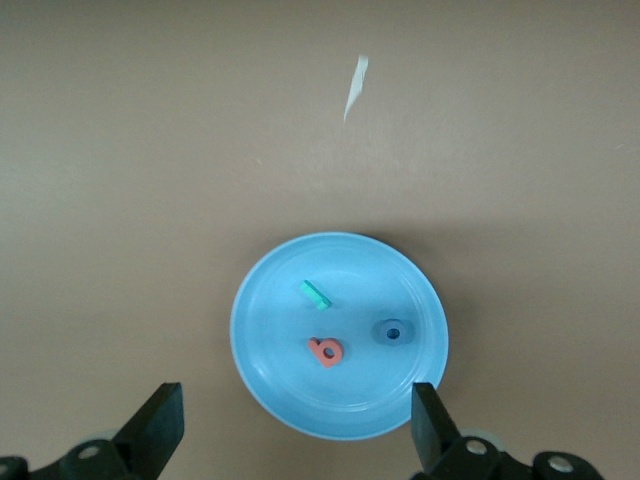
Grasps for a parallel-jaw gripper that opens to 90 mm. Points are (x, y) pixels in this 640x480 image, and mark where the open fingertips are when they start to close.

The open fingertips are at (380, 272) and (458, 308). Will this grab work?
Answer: No

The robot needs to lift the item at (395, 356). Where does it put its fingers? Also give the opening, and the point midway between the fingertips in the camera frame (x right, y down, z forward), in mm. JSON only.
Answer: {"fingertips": [[253, 259], [334, 308]], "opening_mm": 90, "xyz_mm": [-28, 38, 366]}

